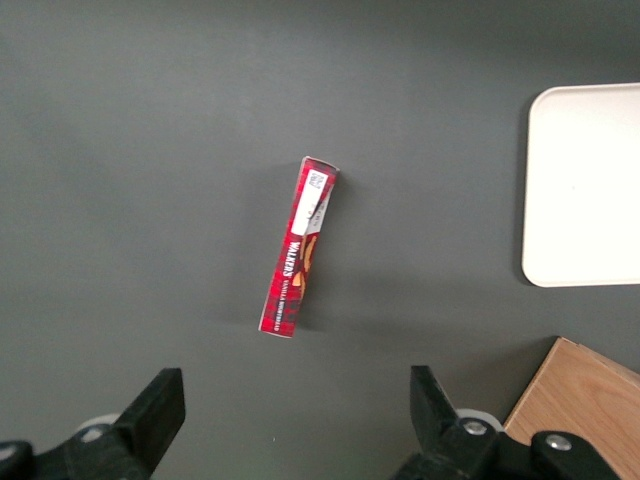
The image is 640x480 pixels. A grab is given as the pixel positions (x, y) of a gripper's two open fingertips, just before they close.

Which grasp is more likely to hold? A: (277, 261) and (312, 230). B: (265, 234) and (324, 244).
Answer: B

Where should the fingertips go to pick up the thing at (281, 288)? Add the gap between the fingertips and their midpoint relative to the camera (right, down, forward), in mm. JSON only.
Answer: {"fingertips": [[275, 242], [312, 252]], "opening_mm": 47, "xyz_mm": [-35, 3, 470]}

